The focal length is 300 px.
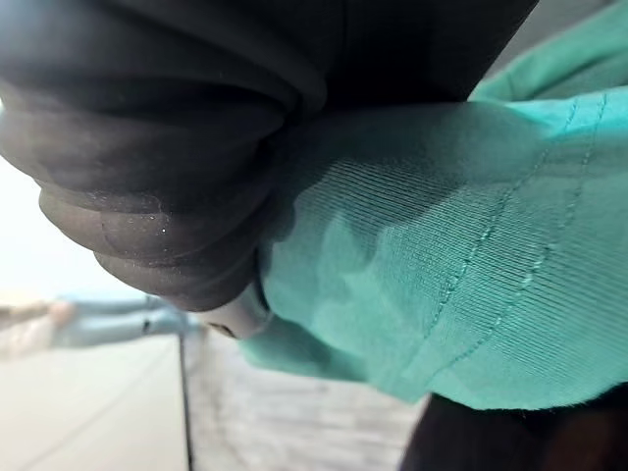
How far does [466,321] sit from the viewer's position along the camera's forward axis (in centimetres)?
6.4

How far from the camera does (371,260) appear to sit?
0.071m

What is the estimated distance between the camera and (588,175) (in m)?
0.059

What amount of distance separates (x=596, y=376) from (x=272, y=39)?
91mm

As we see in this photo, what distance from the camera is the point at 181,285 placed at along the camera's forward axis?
0.223 ft

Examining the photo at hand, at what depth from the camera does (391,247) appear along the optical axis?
0.067 metres

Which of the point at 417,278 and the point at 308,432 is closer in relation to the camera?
the point at 417,278

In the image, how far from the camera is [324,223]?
0.239ft

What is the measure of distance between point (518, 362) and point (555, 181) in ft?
0.127

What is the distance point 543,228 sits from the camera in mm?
57

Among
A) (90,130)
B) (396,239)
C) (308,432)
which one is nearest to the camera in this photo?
(90,130)

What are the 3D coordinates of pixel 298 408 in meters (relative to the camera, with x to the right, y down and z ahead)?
(-0.029, 0.621, 1.145)

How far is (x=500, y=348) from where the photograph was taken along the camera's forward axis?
0.209ft

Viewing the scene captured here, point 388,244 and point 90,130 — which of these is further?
point 388,244

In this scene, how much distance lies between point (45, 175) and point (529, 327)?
9.6 cm

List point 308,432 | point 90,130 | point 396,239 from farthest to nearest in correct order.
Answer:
1. point 308,432
2. point 396,239
3. point 90,130

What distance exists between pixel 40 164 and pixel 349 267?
6.4 centimetres

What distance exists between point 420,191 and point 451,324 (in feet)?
0.099

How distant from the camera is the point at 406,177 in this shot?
6.5 cm

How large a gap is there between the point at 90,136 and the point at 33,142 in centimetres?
1.1

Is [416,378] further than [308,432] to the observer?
No

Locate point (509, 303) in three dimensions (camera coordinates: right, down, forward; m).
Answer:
(0.041, 0.011, 0.060)

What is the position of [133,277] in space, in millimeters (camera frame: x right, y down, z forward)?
(-38, 7, 66)
